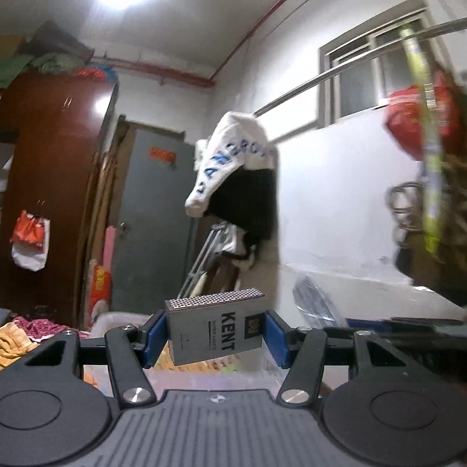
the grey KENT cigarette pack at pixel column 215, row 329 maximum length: 2 inches
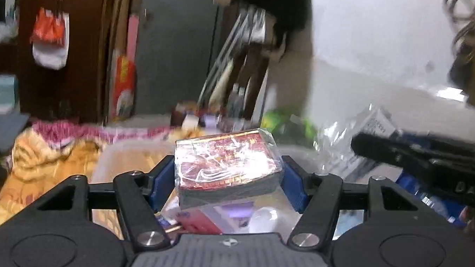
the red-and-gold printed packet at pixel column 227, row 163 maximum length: 2 inches
